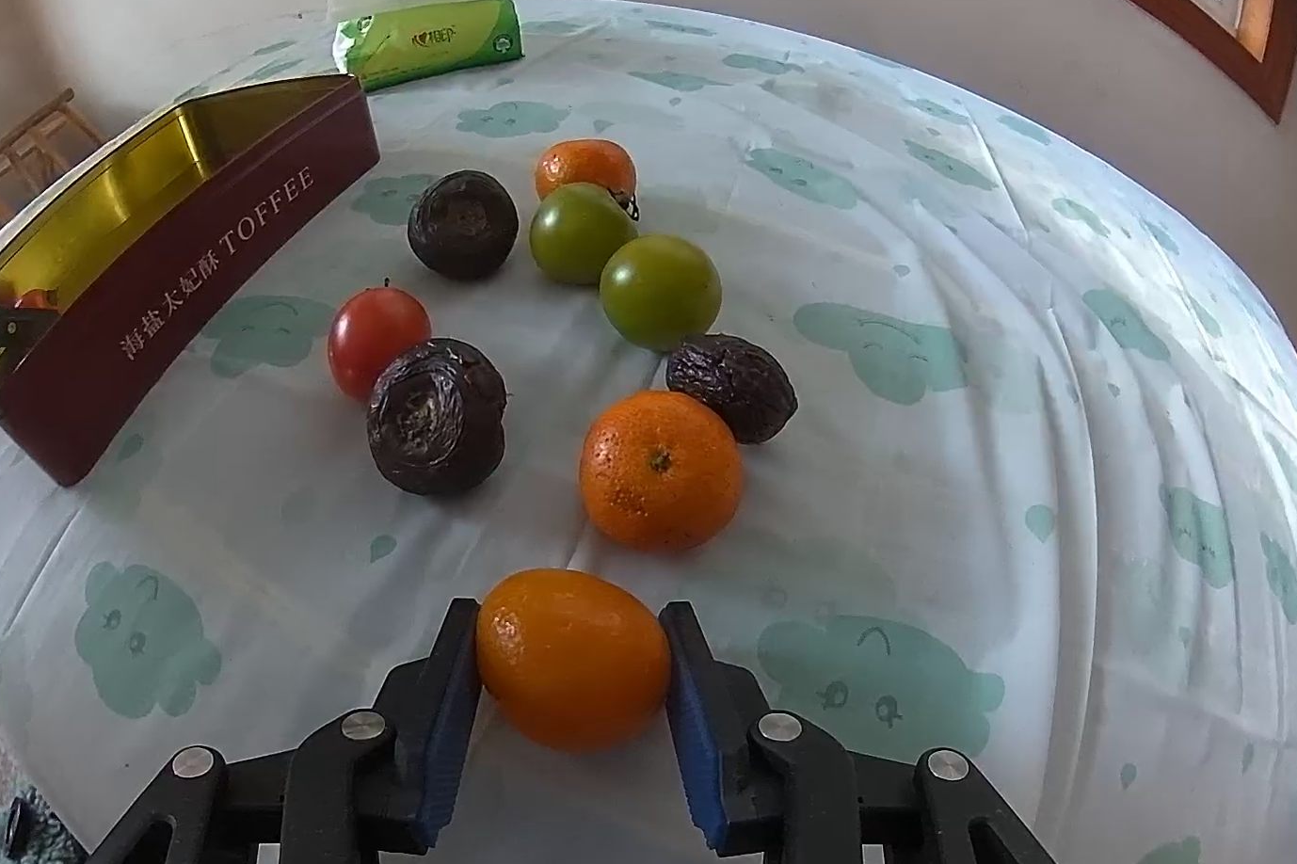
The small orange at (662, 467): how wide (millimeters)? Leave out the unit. 37
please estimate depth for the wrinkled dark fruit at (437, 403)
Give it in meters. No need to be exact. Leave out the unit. 0.14
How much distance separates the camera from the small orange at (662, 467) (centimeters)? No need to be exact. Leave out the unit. 12
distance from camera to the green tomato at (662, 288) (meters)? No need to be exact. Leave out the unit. 0.16
